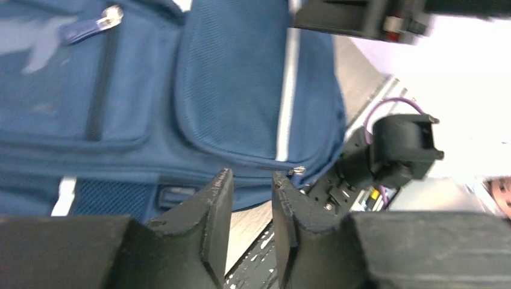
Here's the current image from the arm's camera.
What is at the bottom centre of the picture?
It is a pair of dark gripper fingers pointing up into the scene.
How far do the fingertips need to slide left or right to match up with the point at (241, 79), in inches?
left by 0.4
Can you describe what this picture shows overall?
A dark gripper's two fingers reach in from the bottom edge, over a large navy blue item with raised edges and pale strips. More black equipment is at the right, and part of another dark mechanical piece comes in at the top right. Pale surfaces fill much of the right side.
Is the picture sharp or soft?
It is rather soft, with little fine detail visible.
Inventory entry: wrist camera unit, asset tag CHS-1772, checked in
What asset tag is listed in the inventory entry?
CHS-1772
